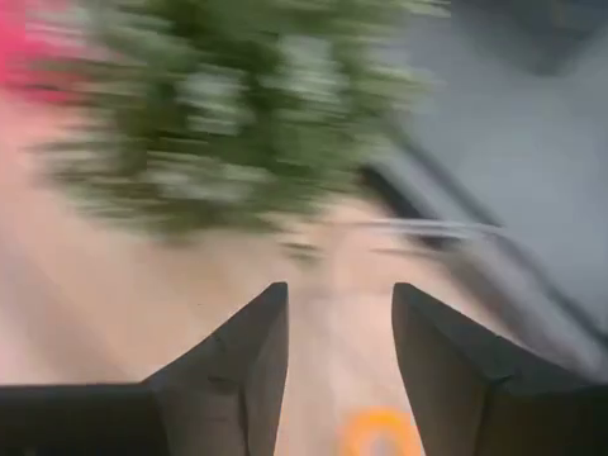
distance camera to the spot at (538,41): 2.3 m.
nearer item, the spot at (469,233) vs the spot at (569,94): The spot at (469,233).
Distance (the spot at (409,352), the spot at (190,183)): 0.1 m.
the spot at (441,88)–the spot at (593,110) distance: 1.0 m.
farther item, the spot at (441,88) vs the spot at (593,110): The spot at (593,110).
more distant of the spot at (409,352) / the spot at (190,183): The spot at (190,183).
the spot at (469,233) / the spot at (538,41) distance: 2.5 m.
